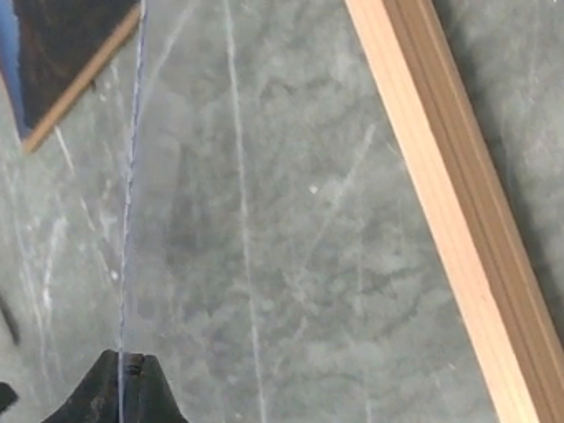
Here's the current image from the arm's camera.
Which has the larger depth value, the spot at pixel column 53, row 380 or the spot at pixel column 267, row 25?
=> the spot at pixel column 53, row 380
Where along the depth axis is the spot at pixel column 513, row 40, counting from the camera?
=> ~26.6 centimeters
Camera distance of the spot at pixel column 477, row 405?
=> ~30.5 centimeters
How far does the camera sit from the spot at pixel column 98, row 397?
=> ~10.5 centimeters
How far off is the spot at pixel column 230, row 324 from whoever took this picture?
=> ~40.8 centimeters
